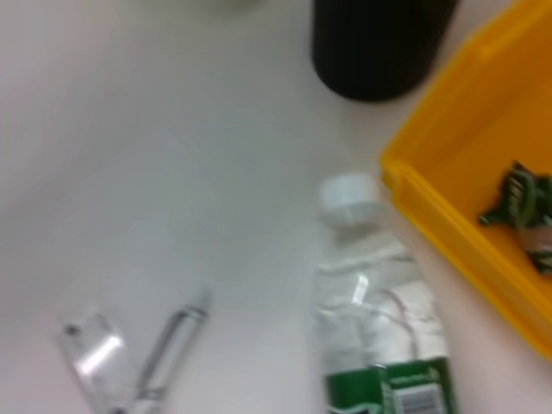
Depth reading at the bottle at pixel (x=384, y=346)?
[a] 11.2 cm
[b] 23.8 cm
[b] 23.8 cm
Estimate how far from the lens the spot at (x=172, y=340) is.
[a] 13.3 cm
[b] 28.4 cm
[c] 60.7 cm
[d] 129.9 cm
[b] 28.4 cm
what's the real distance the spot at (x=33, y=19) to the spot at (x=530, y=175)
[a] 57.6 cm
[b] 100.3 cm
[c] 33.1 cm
[c] 33.1 cm
